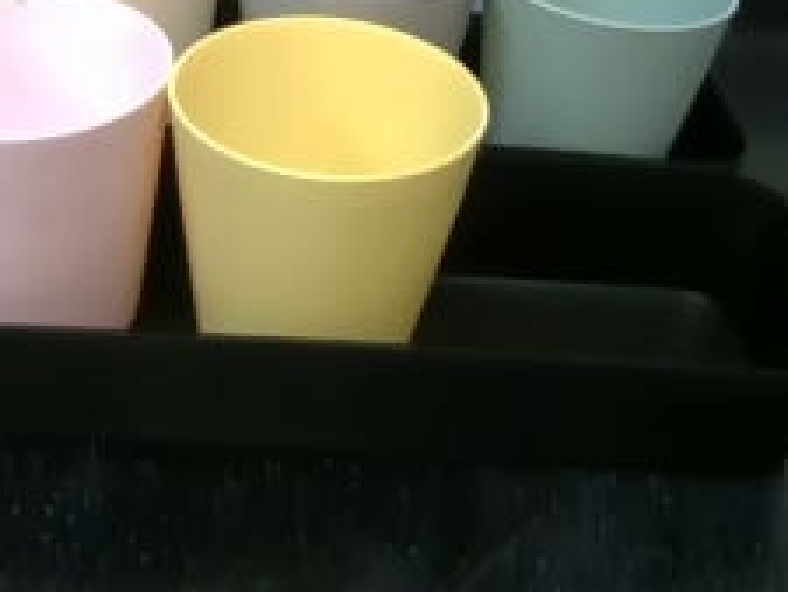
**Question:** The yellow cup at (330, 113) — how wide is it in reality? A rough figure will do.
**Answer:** Looks like 6 centimetres.

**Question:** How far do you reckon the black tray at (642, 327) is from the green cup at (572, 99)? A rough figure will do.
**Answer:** About 7 centimetres.

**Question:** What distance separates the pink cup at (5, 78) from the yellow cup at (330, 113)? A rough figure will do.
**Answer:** Close to 9 centimetres.

